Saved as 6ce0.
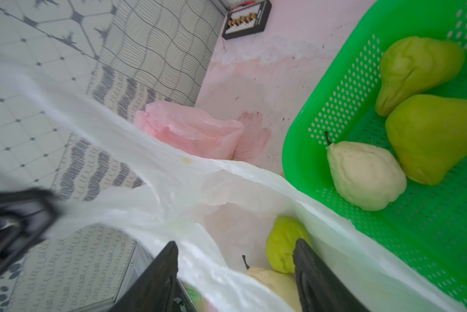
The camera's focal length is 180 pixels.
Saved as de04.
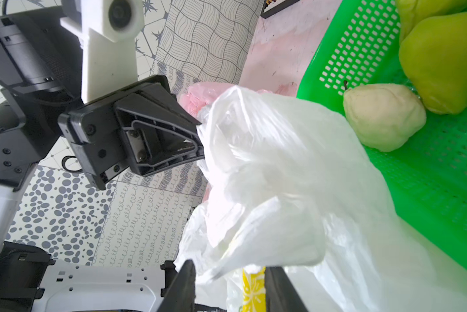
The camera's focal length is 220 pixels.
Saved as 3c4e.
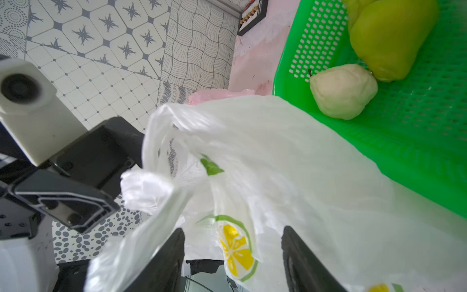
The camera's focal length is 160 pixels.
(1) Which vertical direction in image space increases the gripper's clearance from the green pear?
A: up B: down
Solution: B: down
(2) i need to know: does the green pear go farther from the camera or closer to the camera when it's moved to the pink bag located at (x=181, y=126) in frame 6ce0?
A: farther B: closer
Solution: A: farther
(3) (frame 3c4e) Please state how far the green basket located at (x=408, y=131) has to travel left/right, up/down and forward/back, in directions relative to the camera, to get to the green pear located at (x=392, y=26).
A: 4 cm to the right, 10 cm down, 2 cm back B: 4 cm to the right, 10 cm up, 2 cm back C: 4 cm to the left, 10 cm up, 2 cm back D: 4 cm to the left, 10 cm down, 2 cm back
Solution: C: 4 cm to the left, 10 cm up, 2 cm back
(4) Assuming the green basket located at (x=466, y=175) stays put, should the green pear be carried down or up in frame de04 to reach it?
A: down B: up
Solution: A: down
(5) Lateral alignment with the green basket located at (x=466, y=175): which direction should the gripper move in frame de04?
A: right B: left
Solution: A: right
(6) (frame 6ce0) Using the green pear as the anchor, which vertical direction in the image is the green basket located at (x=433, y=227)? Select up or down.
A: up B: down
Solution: B: down
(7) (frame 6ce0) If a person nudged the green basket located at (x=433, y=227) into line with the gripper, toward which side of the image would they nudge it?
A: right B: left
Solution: B: left
